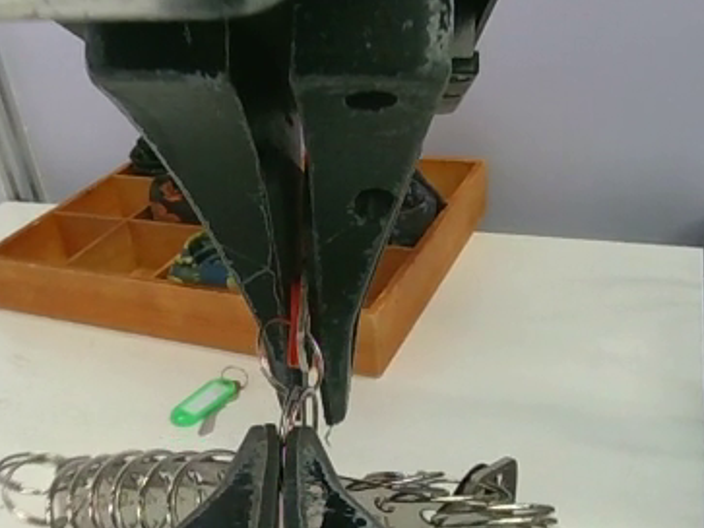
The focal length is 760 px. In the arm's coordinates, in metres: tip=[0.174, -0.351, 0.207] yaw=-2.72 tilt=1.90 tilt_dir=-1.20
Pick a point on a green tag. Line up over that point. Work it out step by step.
Green tag: pixel (216, 393)
Going straight down, the gripper lands at: (283, 442)
Error right in the picture ≈ -0.071 m
Error up in the picture ≈ 0.288 m
Picture right, in the arm's axes = (cos(yaw), sin(yaw)) = (cos(-2.72), sin(-2.72)) = (-0.912, -0.409)
Picture up, in the arm's axes = (-sin(yaw), cos(yaw)) = (0.409, -0.912)
Move = error right · picture right + error up · picture up = -0.071 · (-0.912, -0.409) + 0.288 · (0.409, -0.912) = (0.183, -0.234) m
New position = tip + move = (0.174, -0.351) + (0.183, -0.234) = (0.357, -0.585) m
Distance to move = √(0.183² + (-0.234)²) = 0.297 m
Already lined up (within 0.02 m)? 0.297 ≥ 0.02, so no
